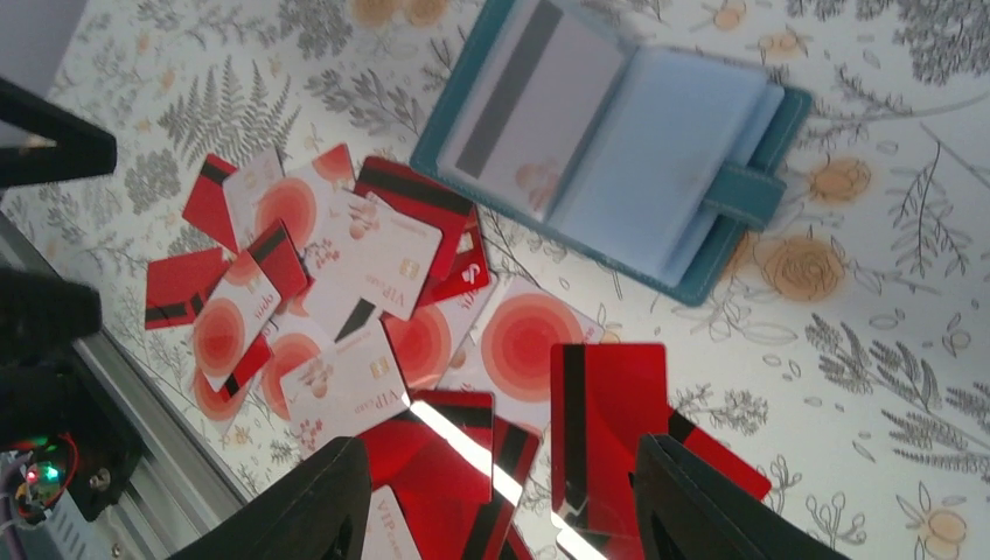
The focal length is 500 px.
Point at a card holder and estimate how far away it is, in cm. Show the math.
Pixel: (631, 175)
Opposite edges: (459, 61), (773, 211)
Size in pixels = sqrt((773 - 459)^2 + (211 - 61)^2) = 348 px
Actual size ≈ 15.4 cm
Depth = focal length * actual size / size in pixels = 500 * 15.4 / 348 = 22.1 cm
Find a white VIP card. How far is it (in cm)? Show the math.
Pixel: (344, 387)
Opposite edges: (323, 352), (362, 431)
Size in pixels = sqrt((362 - 323)^2 + (431 - 352)^2) = 88 px
Actual size ≈ 5.4 cm
Depth = focal length * actual size / size in pixels = 500 * 5.4 / 88 = 30.7 cm
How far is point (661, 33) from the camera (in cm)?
24.4
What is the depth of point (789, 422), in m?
0.20
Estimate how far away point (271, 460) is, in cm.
31.2
